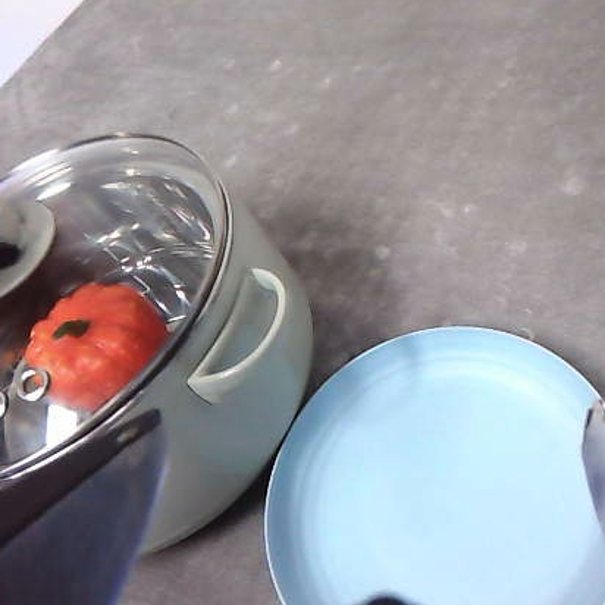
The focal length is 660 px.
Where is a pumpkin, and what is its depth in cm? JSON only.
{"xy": [93, 342], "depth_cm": 37.7}
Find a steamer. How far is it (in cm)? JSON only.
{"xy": [225, 419], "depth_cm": 34.7}
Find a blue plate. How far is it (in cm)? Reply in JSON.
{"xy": [438, 479], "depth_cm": 38.0}
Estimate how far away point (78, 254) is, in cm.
46.1
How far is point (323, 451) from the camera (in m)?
0.408
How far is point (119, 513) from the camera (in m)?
0.109
